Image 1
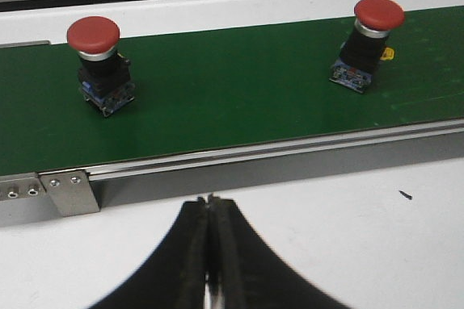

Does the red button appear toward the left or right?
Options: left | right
left
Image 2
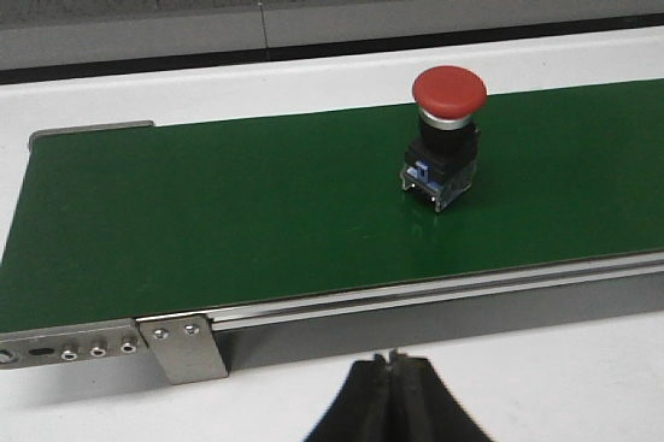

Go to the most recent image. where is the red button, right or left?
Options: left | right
right
